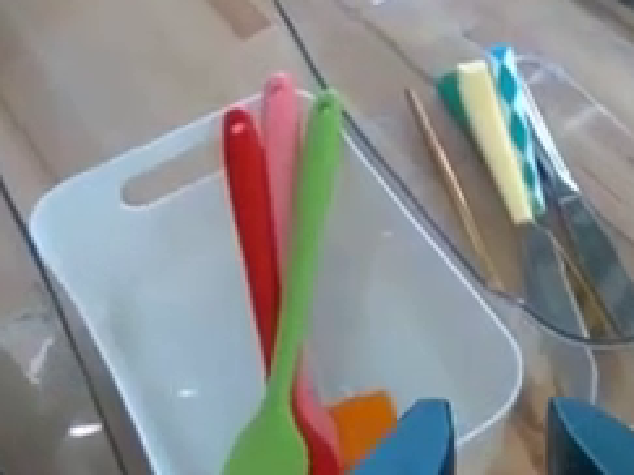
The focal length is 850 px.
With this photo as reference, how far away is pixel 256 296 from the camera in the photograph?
0.373m

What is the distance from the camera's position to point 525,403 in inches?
14.68

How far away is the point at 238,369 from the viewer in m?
0.408

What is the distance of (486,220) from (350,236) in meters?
0.093

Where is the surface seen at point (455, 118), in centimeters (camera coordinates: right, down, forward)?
(8.0, -6.7, 48.5)

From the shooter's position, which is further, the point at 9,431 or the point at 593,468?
the point at 9,431

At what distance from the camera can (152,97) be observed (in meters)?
0.542

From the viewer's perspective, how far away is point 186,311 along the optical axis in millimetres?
434

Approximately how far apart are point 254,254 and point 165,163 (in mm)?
67

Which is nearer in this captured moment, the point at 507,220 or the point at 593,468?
the point at 593,468

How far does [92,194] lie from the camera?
0.393m

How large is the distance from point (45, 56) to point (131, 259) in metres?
0.224

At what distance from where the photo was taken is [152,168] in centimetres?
40.7

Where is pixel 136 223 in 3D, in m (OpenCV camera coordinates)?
(-0.082, -0.006, 0.411)

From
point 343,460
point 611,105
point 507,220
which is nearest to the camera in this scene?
point 343,460

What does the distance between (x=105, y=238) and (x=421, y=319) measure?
0.150 m

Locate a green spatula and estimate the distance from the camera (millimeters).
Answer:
(288, 330), 359 millimeters

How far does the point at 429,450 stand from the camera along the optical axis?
8.5 cm
